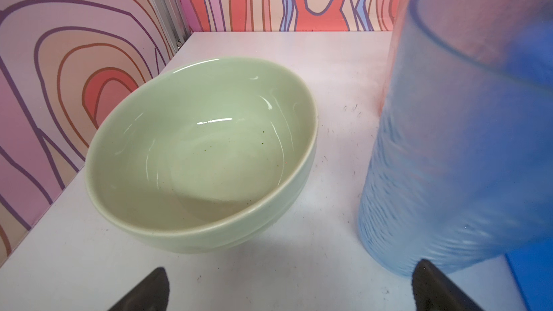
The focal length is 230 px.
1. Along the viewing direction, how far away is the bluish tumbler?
67 mm
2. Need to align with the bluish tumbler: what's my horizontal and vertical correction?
Right: 62 mm, up: 51 mm
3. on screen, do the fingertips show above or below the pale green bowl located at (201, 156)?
Below
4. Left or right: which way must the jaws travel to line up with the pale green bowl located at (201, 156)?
Left
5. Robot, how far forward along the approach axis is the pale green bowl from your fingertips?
145 mm
